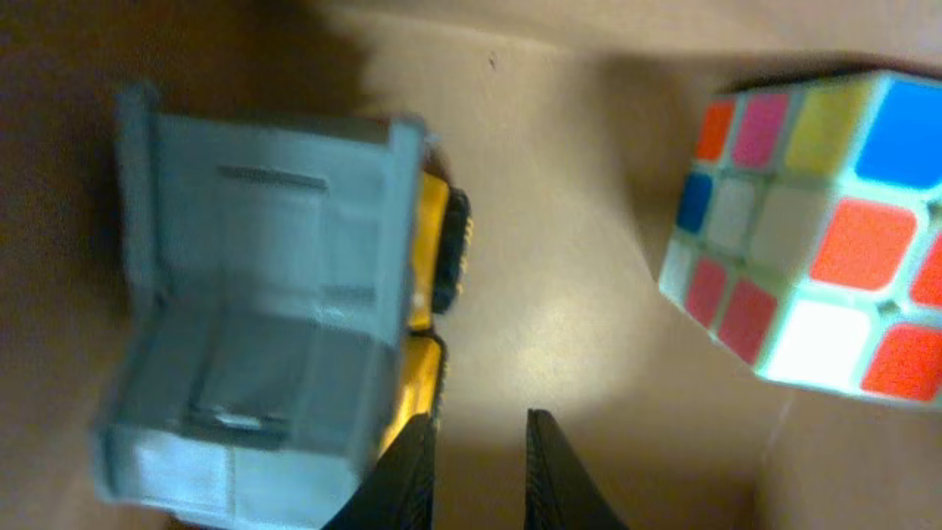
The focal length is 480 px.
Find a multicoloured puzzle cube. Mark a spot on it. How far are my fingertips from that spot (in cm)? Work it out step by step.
Where the fingertips would meet: at (465, 438), depth ≈ 9.5 cm
Multicoloured puzzle cube: at (802, 270), depth ≈ 8.5 cm
Ahead = object depth − fingertip depth = 8.5 − 9.5 = -1.0 cm
Right of the fingertips ≈ 6.1 cm
Down from the fingertips ≈ -3.4 cm
Straight-line distance = √(ahead² + right² + down²) = √((-1.0)² + 6.1² + (-3.4)²) = 7.1 cm
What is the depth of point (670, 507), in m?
0.172
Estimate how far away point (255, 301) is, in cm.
9.1
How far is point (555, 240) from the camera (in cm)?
14.4
